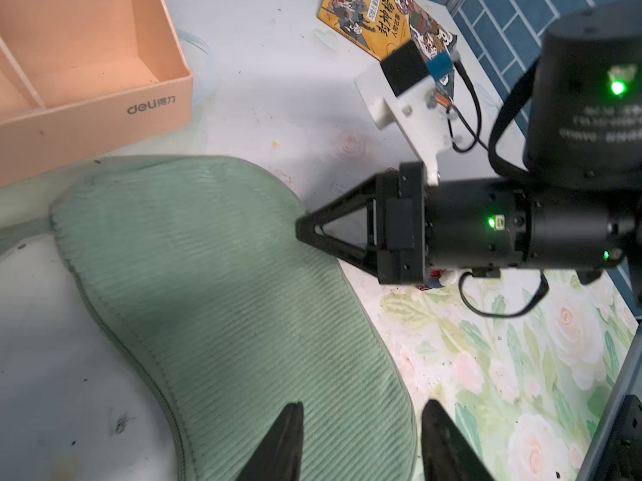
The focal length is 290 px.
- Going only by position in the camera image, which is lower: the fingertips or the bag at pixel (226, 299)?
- the fingertips
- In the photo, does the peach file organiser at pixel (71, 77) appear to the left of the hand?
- yes
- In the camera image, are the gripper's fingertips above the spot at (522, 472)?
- yes
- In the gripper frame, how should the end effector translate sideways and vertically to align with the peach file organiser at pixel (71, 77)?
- left by 19.7 cm, up by 9.1 cm
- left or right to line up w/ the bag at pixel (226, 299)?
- left
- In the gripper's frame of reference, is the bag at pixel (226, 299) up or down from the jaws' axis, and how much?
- down by 3.2 cm
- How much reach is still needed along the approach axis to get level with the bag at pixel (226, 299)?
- 9.1 cm
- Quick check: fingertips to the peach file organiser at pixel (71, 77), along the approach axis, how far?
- 15.8 cm
